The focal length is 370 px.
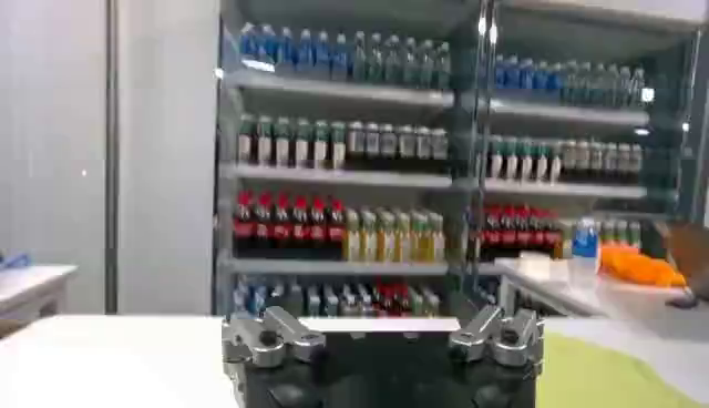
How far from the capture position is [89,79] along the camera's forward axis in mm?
1745

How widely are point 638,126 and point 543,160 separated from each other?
536mm

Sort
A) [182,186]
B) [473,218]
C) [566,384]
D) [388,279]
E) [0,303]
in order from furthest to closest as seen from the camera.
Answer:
[182,186] > [388,279] > [473,218] > [0,303] > [566,384]

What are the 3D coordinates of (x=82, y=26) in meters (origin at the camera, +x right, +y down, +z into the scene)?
(-1.294, -0.864, 1.718)

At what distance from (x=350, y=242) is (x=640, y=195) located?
4.551ft

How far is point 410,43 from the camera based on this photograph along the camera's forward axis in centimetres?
149.0

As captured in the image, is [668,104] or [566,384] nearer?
[566,384]

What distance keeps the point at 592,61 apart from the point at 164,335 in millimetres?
2041

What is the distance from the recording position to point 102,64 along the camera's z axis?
1.748 m

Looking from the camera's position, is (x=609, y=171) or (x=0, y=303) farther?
(x=609, y=171)

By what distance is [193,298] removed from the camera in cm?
191.2

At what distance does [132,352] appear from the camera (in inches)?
21.83

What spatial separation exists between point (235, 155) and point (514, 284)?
1.130 m

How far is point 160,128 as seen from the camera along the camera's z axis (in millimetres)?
1814

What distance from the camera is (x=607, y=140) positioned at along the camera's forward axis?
5.916 feet

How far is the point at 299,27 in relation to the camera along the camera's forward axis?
1513 millimetres

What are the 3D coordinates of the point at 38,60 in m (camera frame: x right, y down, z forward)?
(-1.489, -0.695, 1.704)

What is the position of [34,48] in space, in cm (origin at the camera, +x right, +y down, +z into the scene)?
(-149.7, -74.8, 169.7)

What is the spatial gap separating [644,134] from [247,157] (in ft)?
5.973

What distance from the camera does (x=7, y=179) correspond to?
1.727 m

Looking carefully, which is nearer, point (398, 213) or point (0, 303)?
point (0, 303)

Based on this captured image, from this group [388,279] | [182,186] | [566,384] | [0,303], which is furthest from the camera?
[182,186]

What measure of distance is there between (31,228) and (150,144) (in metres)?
0.692
